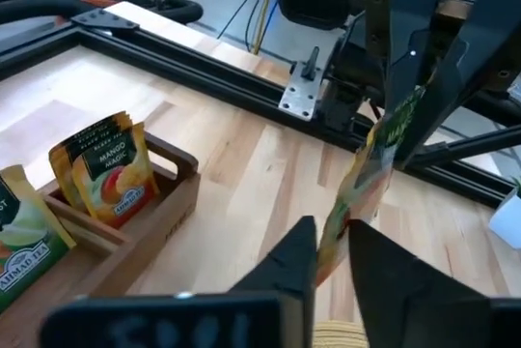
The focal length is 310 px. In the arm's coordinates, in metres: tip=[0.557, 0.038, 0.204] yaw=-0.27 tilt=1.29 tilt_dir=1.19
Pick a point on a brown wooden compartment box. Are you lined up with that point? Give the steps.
Brown wooden compartment box: pixel (102, 269)
Going straight down, the gripper lands at: (336, 231)
Error right in the image ≈ -0.103 m
Error up in the image ≈ 0.045 m (measured parallel to the ground, though from here the point appears below the landing spot)
Image right, in the arm's axes = (cos(yaw), sin(yaw)) = (cos(-0.27), sin(-0.27)) = (0.964, -0.267)
Image up, in the arm's axes = (-sin(yaw), cos(yaw)) = (0.267, 0.964)
Move = error right × image right + error up × image up = -0.103 × (0.964, -0.267) + 0.045 × (0.267, 0.964) = (-0.087, 0.071) m
Goal = tip + move = (0.557, 0.038) + (-0.087, 0.071) = (0.470, 0.109) m
Distance to move = √((-0.087)² + 0.071²) = 0.112 m
Lined up (within 0.02 m)? 0.112 ≥ 0.02, so no
